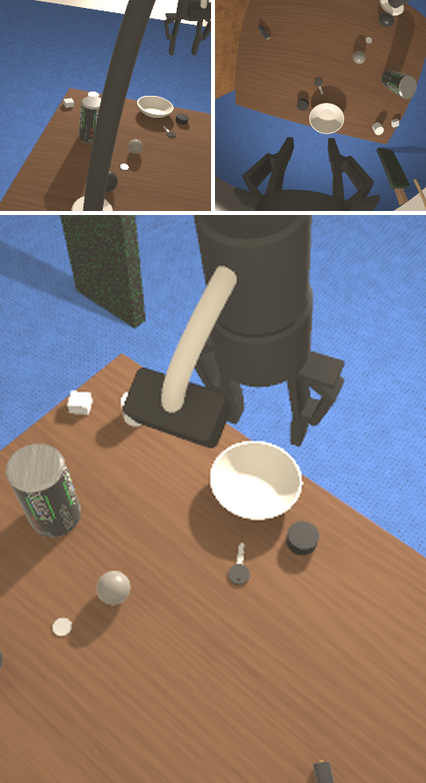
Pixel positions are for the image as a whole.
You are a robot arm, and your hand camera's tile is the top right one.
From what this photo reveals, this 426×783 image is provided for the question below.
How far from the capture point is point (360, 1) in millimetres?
273

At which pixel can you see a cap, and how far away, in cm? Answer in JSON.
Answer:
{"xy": [302, 104], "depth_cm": 40.5}

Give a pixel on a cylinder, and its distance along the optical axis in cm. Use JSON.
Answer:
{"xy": [377, 128], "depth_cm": 40.3}

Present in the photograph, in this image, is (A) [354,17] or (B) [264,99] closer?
(A) [354,17]

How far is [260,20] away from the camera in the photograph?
1.027 ft

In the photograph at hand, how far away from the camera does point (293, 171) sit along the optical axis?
6.429 feet

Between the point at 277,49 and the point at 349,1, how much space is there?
0.294m

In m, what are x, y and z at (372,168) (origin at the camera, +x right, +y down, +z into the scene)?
(0.959, 1.135, 1.819)

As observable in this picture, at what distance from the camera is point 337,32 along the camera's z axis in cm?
32.4

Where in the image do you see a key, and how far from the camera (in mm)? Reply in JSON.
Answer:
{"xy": [318, 84], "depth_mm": 390}

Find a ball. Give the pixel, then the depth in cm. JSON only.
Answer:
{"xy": [359, 57], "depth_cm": 31.5}

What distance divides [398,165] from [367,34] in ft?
5.814

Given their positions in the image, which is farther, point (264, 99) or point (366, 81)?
point (264, 99)

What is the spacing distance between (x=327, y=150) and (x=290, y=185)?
146.5cm

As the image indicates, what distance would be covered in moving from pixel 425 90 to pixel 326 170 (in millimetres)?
2075

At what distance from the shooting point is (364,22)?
0.304 meters

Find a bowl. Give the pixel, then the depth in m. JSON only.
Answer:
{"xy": [326, 118], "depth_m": 0.434}

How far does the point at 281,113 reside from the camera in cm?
44.3

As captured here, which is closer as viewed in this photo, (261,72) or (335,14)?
(335,14)

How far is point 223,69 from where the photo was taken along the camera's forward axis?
0.448 meters

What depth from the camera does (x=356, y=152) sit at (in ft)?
5.521

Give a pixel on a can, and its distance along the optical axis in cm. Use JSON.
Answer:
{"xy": [400, 83], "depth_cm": 25.5}

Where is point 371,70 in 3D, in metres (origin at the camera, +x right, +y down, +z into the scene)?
(0.171, -0.119, 0.362)
